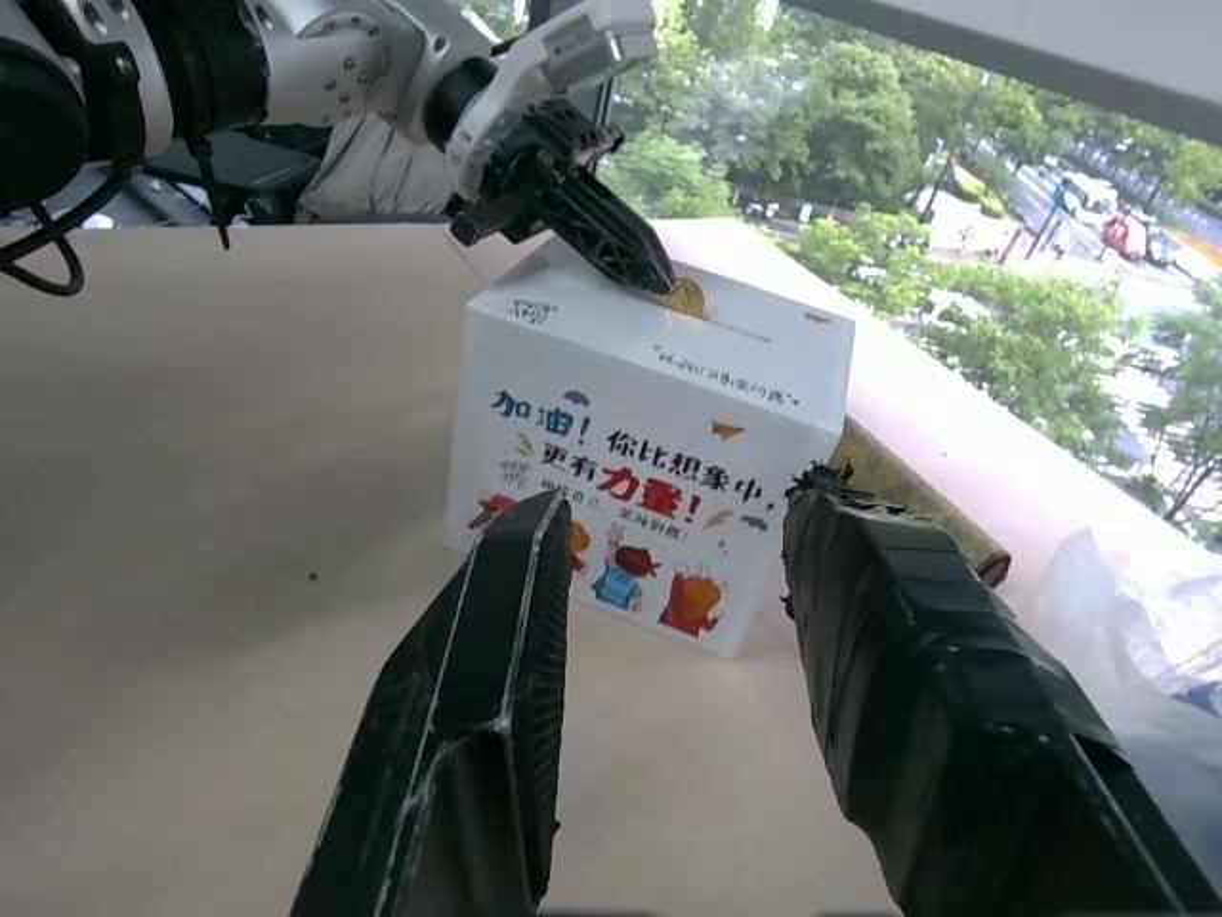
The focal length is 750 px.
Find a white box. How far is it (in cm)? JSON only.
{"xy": [673, 421], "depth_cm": 31.3}
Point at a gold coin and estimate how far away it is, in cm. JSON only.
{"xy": [684, 300], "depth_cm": 36.0}
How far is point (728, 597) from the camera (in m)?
0.340
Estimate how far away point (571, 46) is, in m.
0.314
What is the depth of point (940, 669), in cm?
6.2
